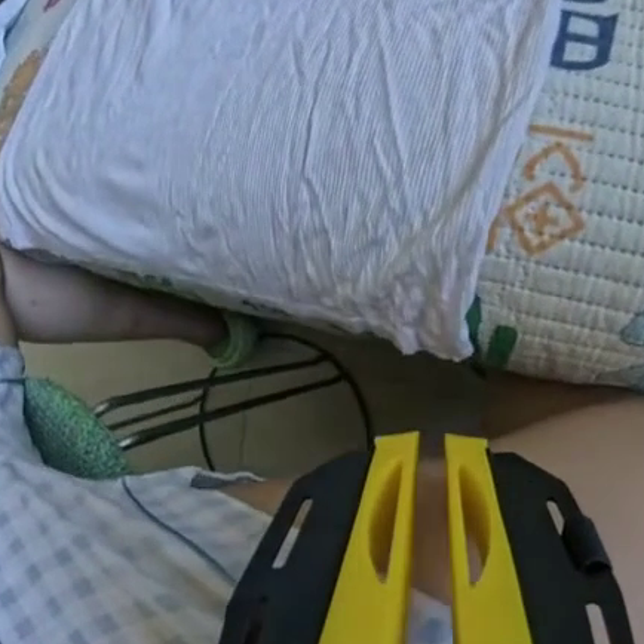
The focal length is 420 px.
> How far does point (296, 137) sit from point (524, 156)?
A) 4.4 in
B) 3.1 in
A)
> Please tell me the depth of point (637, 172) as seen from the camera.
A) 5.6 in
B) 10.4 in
A)
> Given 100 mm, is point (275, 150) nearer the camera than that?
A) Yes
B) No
B)
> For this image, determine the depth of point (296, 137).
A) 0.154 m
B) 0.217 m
B)
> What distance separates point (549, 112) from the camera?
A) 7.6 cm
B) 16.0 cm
B)
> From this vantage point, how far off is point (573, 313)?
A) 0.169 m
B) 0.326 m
A)
